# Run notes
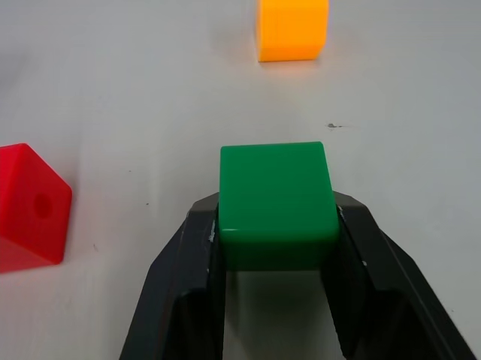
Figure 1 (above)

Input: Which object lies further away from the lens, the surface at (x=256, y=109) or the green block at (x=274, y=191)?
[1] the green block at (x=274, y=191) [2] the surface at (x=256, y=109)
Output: [2]
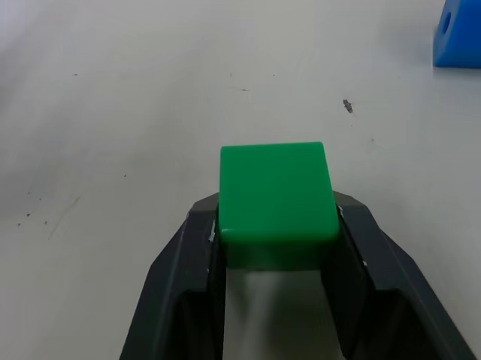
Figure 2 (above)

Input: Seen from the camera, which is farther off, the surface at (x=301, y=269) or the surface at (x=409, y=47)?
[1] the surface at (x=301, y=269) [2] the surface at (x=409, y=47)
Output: [2]
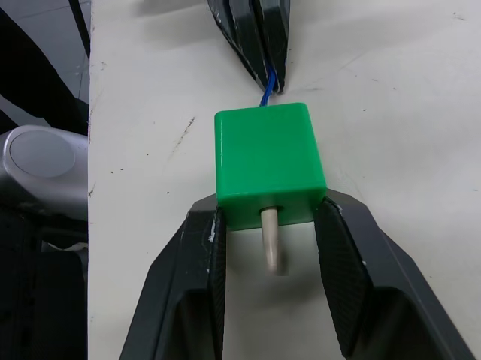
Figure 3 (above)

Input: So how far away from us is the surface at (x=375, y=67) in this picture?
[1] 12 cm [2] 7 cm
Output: [1]
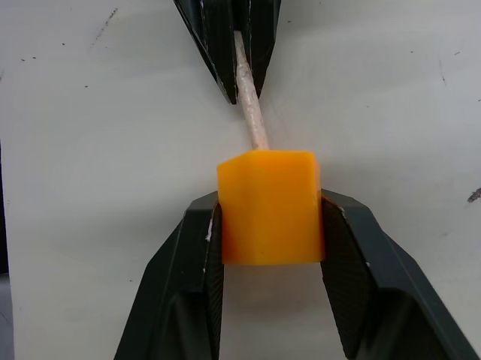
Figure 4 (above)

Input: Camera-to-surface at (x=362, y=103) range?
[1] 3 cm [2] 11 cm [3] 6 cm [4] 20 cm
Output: [2]
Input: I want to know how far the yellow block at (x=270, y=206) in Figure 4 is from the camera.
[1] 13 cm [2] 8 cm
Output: [2]
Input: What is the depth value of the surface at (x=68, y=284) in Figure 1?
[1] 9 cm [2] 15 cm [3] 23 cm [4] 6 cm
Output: [1]
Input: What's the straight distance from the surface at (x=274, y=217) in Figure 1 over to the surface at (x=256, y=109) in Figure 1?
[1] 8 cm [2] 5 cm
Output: [1]
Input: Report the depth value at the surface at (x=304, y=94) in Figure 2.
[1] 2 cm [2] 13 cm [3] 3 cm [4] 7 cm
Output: [2]
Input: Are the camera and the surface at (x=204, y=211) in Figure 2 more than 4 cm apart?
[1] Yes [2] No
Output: [1]
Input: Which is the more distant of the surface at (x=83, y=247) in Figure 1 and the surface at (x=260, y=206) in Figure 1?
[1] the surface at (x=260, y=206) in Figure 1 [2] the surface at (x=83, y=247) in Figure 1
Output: [2]
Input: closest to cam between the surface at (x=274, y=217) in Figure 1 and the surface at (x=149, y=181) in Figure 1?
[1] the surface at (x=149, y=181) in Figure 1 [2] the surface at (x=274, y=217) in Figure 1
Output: [2]
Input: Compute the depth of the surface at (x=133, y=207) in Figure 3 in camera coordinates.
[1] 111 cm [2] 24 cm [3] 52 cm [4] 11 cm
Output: [4]
